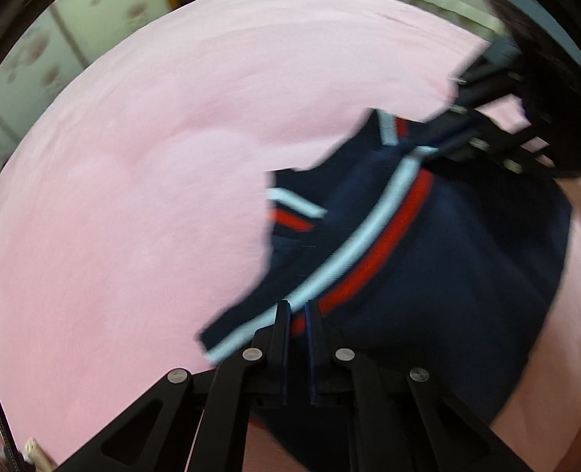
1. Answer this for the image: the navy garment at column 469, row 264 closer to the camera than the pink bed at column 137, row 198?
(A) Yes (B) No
A
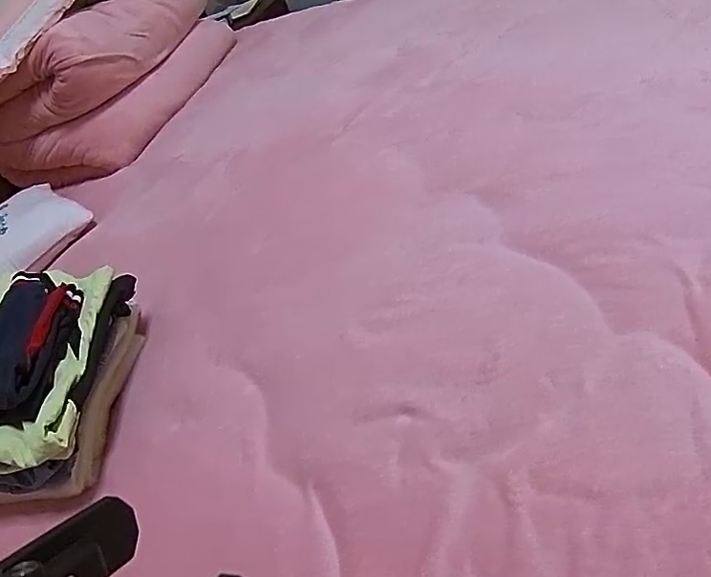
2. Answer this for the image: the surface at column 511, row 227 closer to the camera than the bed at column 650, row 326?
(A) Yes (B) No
B
